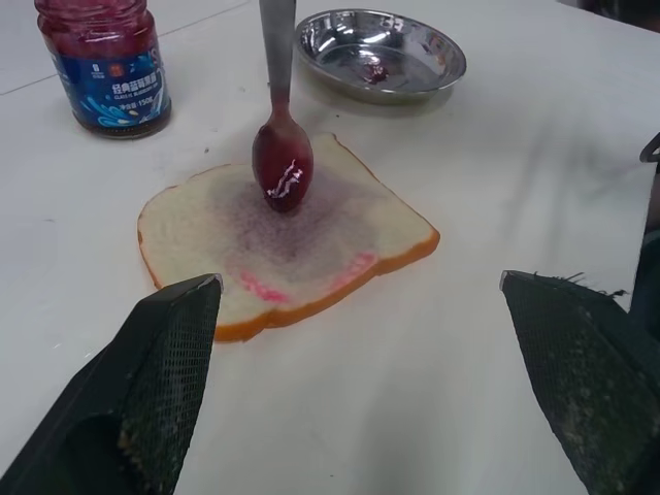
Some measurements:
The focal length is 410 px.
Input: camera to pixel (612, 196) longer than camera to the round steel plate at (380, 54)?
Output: No
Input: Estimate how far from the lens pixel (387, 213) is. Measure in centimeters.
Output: Approx. 22.2 centimeters
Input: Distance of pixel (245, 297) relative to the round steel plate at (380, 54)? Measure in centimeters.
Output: Approx. 28.2 centimeters
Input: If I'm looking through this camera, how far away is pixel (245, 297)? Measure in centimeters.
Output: Approx. 17.5 centimeters
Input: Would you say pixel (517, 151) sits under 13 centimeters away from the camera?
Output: No
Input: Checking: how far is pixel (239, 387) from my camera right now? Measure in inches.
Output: Approx. 6.4 inches
